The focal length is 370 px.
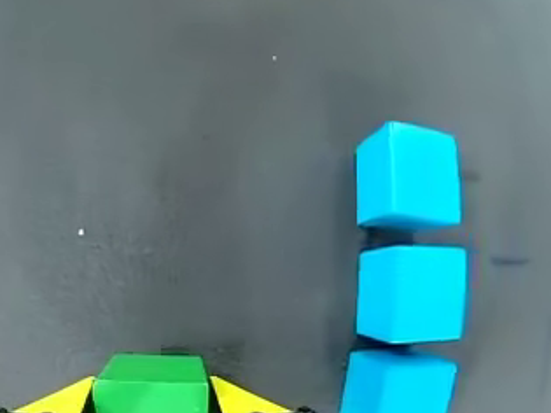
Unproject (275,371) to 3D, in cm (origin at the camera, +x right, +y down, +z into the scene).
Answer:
(0.2, 5.9, 12.4)

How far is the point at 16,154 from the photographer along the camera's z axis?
119 millimetres

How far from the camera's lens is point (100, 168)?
0.125 meters

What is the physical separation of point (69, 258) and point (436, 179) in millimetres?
132

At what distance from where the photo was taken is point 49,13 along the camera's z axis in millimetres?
133

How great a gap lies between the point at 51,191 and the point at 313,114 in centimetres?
10.6

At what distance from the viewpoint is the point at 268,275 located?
0.130m

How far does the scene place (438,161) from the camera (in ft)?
0.392

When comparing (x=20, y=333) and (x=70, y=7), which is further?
(x=70, y=7)

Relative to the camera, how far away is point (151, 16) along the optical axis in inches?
5.54

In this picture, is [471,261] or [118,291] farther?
[471,261]

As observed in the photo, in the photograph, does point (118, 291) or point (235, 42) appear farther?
point (235, 42)

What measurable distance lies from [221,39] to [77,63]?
6.1cm

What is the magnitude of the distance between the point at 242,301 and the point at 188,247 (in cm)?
2.7

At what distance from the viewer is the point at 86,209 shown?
4.77 inches

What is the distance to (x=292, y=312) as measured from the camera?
129mm

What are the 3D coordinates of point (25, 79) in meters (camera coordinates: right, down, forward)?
(-0.101, -0.059, 0.125)

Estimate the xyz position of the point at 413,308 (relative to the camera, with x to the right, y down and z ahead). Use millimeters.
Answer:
(46, 30, 109)

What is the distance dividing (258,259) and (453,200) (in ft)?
0.241

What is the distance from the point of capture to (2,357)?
0.340 ft

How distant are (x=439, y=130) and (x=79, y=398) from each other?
0.171 metres
